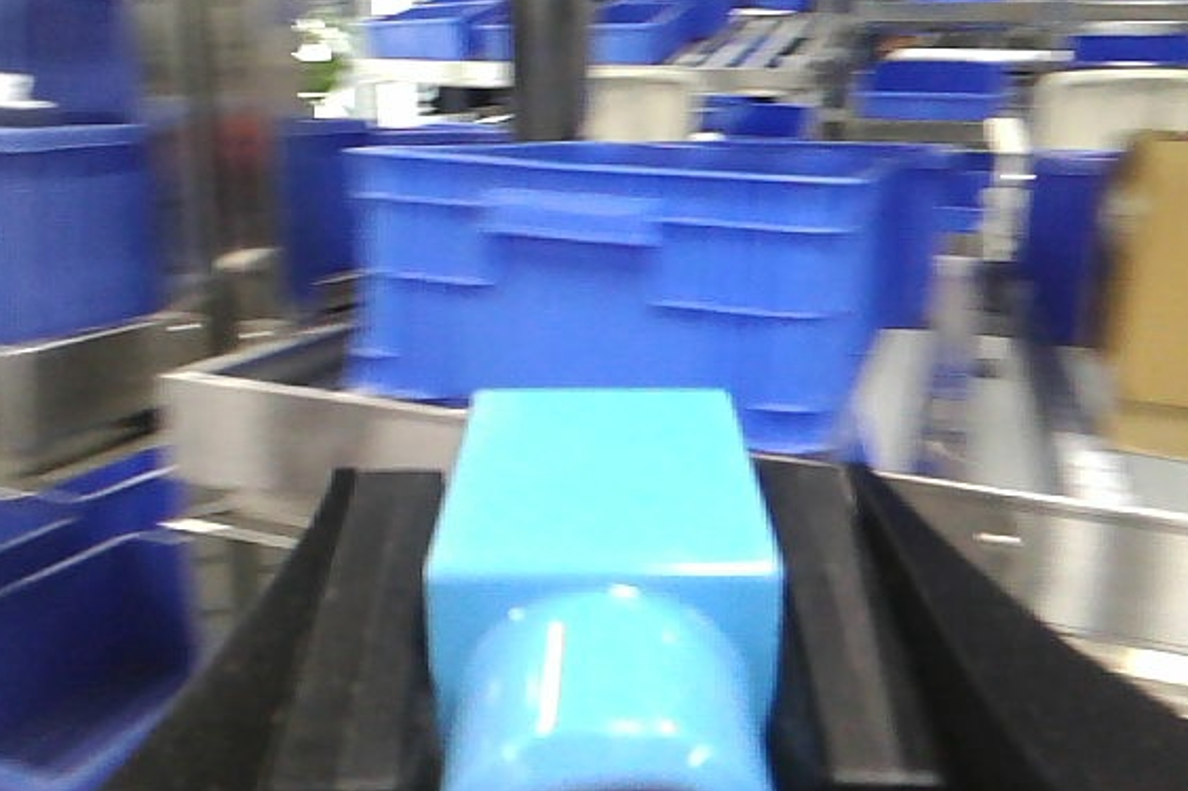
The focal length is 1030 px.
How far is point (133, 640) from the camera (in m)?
1.267
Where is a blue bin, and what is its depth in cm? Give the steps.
Position in the image: (39, 249)
Endpoints: (39, 130), (41, 337)
Size in pixels = √((41 − 39)² + (337 − 130)²) = 207 px
Actual size ≈ 15.0 cm
Depth = focal length × actual size / size in pixels = 1030 × 15.0 / 207 = 74.6 cm
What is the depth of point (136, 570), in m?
1.259
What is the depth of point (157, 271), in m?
0.818
